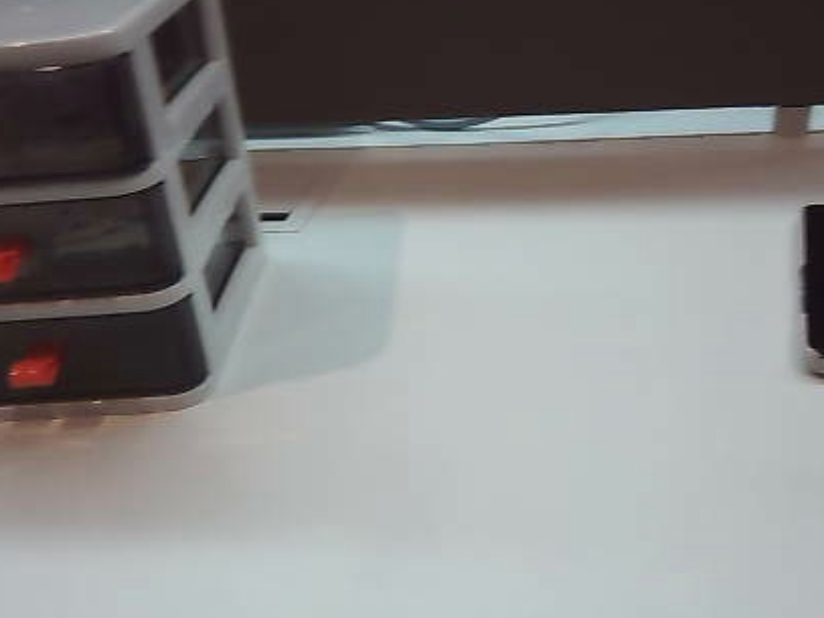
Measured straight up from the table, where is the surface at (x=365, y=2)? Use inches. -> 4.1 inches
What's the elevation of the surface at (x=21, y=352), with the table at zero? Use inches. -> 1.3 inches
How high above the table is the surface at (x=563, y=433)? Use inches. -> 0.0 inches
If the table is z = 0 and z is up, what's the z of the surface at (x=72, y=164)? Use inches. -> 4.4 inches
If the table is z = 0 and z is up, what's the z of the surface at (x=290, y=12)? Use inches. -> 4.0 inches
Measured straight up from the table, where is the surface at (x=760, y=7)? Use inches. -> 3.4 inches
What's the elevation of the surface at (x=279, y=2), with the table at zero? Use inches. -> 4.2 inches
